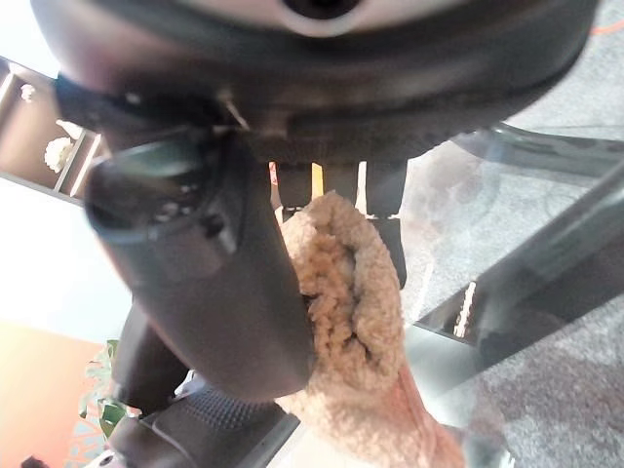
Query: The surface at (128, 30) further away than the surface at (293, 145)? (yes/no)
Result: no
Query: The surface at (62, 90) further away than the surface at (287, 329)? (yes/no)
Result: no
Query: The surface at (353, 147) further away than the surface at (213, 44)? (yes/no)
Result: yes
